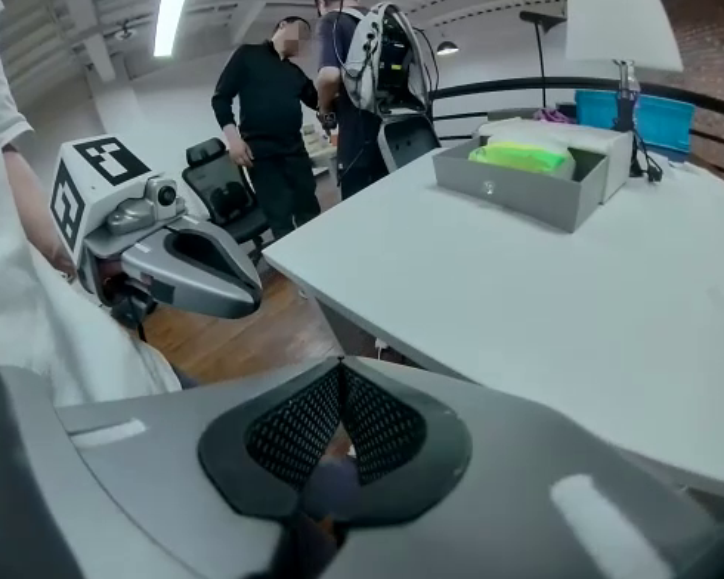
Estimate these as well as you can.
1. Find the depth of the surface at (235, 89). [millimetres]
692 millimetres
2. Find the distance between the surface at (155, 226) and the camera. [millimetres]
131 millimetres
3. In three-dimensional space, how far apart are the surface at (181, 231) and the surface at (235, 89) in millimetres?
1132 millimetres
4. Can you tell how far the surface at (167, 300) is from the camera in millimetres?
116 millimetres
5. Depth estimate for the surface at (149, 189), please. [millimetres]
119 millimetres
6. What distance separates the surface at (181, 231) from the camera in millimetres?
148 millimetres
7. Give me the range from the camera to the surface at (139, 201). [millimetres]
117 millimetres
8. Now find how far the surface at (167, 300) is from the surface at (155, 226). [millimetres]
71 millimetres
